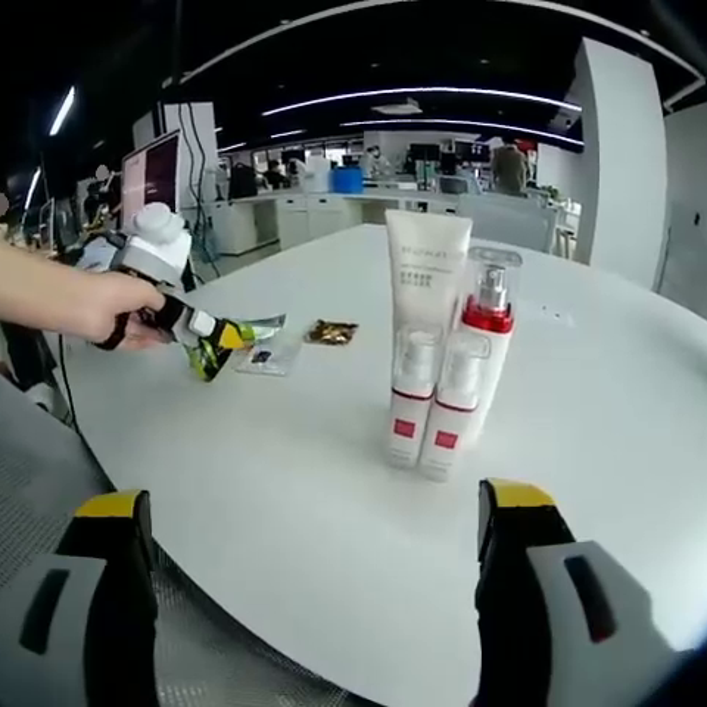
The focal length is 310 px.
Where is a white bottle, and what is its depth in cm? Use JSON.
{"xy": [416, 354], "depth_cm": 18.3}
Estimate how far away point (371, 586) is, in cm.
15.6
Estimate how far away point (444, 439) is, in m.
0.195
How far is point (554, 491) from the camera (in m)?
0.184
